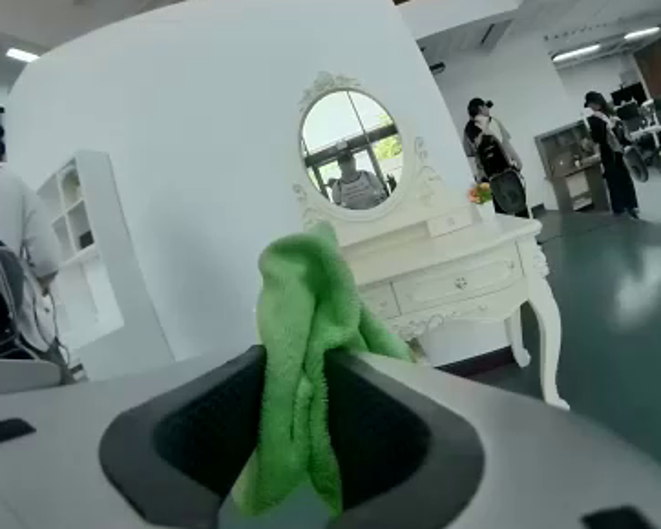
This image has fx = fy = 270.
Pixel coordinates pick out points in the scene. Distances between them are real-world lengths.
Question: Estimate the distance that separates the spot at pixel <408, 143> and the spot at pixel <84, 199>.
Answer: 184.2 centimetres

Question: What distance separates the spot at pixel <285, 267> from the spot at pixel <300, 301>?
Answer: 1.4 centimetres

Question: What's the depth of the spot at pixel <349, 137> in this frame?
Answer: 117.2 centimetres

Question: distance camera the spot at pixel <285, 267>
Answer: 10.7 centimetres

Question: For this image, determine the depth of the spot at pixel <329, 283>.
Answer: 10.8 centimetres

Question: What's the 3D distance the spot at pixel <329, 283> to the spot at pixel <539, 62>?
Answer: 506.2 centimetres

